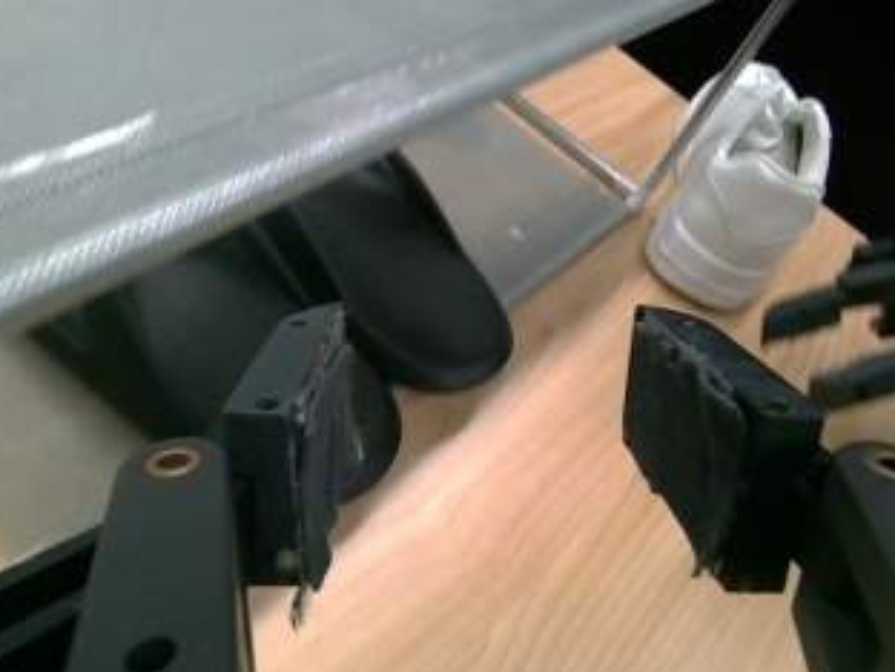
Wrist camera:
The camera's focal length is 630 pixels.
If the arm was aimed at the sneaker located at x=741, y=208 but stopped at the flip-flop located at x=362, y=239, on which side of its target did it miss, left or right?
Answer: left
If the picture were rotated 90 degrees to the right, would the sneaker sit above or below the flip-flop?
Answer: below
